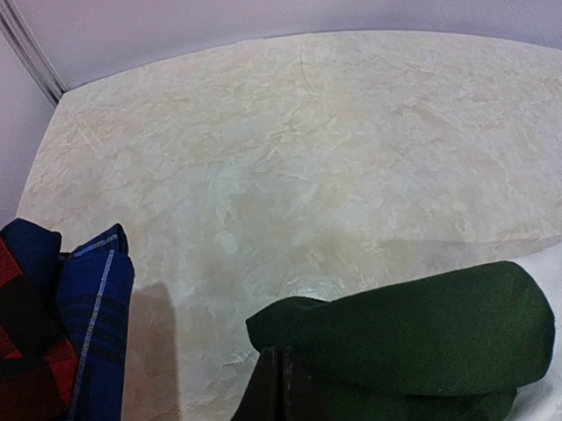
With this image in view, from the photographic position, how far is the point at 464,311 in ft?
0.535

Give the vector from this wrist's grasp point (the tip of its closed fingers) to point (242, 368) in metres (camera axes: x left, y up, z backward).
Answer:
(0.028, -0.075, -0.116)

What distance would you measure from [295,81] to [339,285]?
26.2cm

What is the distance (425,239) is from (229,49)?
383 mm

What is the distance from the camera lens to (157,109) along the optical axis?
36.2cm

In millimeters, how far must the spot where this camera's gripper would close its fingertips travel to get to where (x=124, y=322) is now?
99

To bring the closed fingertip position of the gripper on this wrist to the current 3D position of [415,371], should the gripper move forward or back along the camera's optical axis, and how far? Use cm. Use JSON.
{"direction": "forward", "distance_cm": 6.2}

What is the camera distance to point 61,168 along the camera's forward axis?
33.1cm

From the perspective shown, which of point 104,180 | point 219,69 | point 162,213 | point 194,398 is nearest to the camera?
point 194,398

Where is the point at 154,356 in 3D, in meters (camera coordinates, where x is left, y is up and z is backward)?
(0.105, -0.127, -0.216)

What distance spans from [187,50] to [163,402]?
496 mm

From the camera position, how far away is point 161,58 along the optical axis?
1.472 ft

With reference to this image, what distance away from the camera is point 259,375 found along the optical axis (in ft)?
0.241

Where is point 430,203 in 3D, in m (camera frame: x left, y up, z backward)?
(-0.147, 0.003, -0.264)

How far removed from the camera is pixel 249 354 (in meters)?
0.214

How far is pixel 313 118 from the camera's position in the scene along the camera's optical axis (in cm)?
32.7

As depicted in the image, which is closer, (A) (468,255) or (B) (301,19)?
(A) (468,255)

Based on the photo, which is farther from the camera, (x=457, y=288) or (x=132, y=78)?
(x=132, y=78)

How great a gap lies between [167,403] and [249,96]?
343mm

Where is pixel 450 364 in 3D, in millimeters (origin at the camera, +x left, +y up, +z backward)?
(-112, -103, -154)

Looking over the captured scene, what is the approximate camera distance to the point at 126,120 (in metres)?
0.359

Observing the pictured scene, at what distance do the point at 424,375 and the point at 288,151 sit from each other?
0.787ft

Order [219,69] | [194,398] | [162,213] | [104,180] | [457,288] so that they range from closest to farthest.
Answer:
1. [457,288]
2. [194,398]
3. [162,213]
4. [104,180]
5. [219,69]

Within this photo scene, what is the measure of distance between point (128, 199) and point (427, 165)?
32.0 centimetres

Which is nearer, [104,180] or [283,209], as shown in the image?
[283,209]

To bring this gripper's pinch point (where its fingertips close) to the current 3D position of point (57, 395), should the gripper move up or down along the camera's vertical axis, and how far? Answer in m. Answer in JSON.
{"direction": "down", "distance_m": 0.023}

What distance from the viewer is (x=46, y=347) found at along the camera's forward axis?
9.4 centimetres
